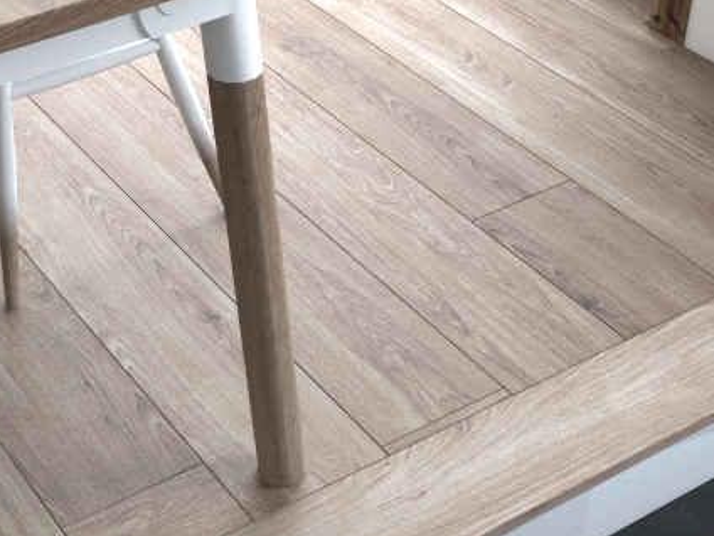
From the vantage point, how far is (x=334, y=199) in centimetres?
232

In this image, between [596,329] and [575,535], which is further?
[596,329]

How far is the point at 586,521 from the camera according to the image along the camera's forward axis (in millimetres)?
1942

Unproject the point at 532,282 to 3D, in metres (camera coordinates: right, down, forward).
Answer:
(0.25, 0.02, 2.18)

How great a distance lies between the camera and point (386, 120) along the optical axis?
8.21 feet

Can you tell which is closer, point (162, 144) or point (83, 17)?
point (83, 17)

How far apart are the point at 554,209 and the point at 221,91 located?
930 mm

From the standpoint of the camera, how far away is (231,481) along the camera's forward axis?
1.85 m

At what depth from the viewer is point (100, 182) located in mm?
2332

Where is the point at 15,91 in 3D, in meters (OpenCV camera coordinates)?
(-0.45, -0.23, 1.94)

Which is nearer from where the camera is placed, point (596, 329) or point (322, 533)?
point (322, 533)

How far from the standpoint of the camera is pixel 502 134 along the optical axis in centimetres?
248

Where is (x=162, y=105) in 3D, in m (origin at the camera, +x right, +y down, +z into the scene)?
(-0.33, -0.28, 2.52)

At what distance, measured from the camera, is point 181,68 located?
2.09 metres

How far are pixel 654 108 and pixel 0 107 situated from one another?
3.78 feet

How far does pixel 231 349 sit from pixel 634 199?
2.31ft

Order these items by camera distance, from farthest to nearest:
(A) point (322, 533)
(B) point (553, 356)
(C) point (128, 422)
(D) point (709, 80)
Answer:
(D) point (709, 80), (B) point (553, 356), (C) point (128, 422), (A) point (322, 533)

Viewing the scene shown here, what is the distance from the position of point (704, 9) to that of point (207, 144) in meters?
0.99

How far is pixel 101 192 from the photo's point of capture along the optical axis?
7.58ft

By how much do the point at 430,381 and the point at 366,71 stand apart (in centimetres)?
80

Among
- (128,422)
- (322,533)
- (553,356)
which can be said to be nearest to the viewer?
(322,533)

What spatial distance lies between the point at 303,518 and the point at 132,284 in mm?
504

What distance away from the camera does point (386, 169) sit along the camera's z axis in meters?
2.39
